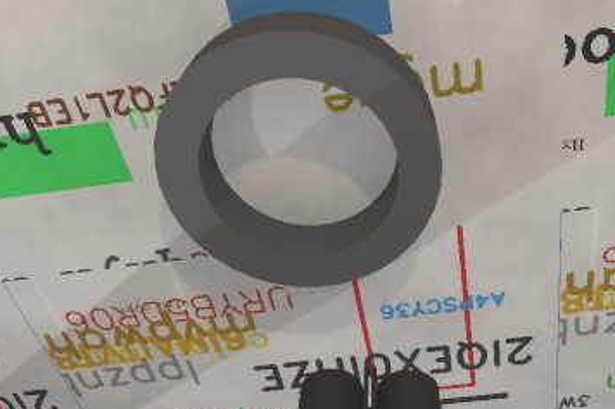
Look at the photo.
The sideways correction needed to align the end effector with the roll of tape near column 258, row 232 is 4.9 centimetres to the left.
